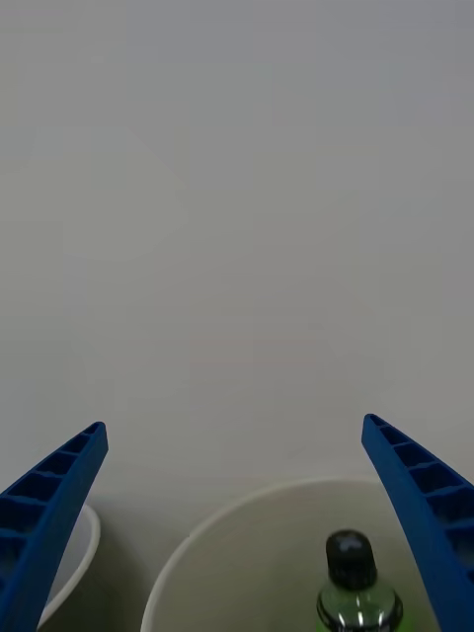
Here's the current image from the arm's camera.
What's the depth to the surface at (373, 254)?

277 mm.

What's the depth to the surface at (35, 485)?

120 mm.

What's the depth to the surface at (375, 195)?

274 mm.

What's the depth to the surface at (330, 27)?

267 mm.

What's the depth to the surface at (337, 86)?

270 mm.

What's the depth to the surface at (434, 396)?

283 mm.

